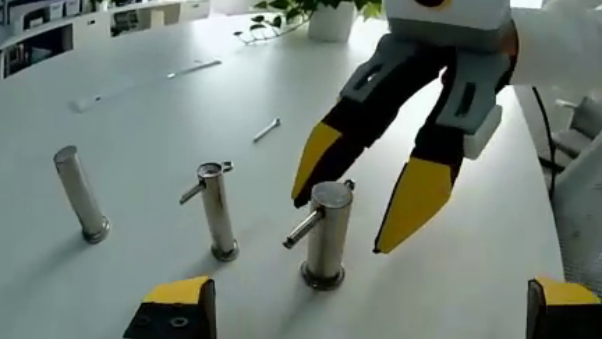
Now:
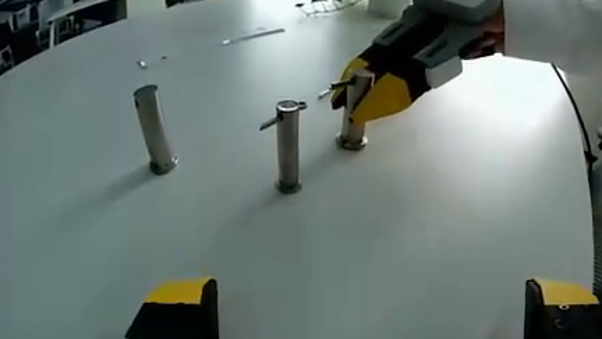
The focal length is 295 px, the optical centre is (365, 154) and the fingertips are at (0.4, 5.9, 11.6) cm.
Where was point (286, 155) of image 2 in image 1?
[217, 222]
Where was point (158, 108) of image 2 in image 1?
[80, 171]
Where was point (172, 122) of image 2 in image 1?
[101, 181]
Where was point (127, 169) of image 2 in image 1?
[58, 239]
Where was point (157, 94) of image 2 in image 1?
[77, 157]
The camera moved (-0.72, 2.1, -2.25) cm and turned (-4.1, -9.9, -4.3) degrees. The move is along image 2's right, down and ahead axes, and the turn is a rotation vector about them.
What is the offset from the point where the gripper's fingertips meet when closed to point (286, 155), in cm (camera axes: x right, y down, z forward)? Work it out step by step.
Same point in image 1: (217, 222)
Lens distortion: too large to triangulate
Depth ≈ 18.3 cm
Right of the camera = (x - centre x) * depth / focal length = (286 - 365) * 18.3 / 295 = -4.9 cm
Down from the camera = (y - centre y) * depth / focal length = (155 - 154) * 18.3 / 295 = 0.1 cm
Offset = (right, down, depth) - fingertips = (-4.9, 0.1, 18.3) - (0.4, 5.9, 11.6) = (-5.3, -5.8, 6.7) cm
Would the fingertips close on that exact spot? no
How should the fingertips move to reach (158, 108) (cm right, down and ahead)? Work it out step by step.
Same point in image 1: (80, 171)
Lens distortion: too large to triangulate
Depth ≈ 16.7 cm
Right of the camera ≈ -14.5 cm
Down from the camera ≈ -3.3 cm
Offset = (right, down, depth) - fingertips = (-14.5, -3.3, 16.7) - (0.4, 5.9, 11.6) = (-14.9, -9.2, 5.1) cm
Would the fingertips close on that exact spot? no
